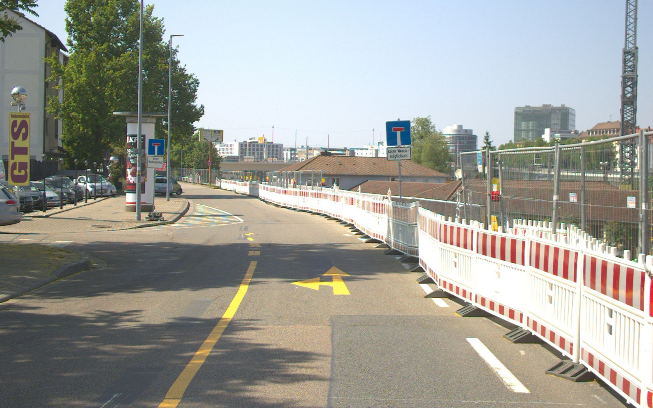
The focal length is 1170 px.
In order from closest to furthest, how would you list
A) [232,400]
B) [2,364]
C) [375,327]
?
[232,400]
[2,364]
[375,327]

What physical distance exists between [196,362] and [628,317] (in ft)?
12.5

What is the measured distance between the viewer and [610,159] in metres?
10.7

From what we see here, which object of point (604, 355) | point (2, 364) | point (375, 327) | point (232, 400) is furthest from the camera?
point (375, 327)

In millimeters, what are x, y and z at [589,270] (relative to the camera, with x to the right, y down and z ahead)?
(2155, 567, 9474)

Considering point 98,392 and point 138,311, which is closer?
point 98,392

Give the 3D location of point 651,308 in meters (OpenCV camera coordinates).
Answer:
(2.07, 0.68, 7.35)

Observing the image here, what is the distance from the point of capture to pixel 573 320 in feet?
32.6

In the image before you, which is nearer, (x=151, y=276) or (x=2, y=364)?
(x=2, y=364)

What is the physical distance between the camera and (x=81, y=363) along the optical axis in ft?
33.5

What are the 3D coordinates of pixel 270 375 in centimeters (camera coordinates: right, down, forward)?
(-43, 141, 944)

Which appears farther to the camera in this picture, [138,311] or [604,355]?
[138,311]

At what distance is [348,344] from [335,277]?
7.78m

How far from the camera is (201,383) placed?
905 centimetres

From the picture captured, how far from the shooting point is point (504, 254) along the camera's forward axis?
1269 centimetres

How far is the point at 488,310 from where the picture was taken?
526 inches

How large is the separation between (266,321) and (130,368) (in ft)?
11.7

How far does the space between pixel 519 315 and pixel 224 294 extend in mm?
5496

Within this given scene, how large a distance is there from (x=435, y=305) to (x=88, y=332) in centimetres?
470

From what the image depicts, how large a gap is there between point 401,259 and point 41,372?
13.7 m

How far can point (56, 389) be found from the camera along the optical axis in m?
8.78

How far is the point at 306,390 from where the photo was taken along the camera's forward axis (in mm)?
8686

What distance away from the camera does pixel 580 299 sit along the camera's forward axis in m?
9.65
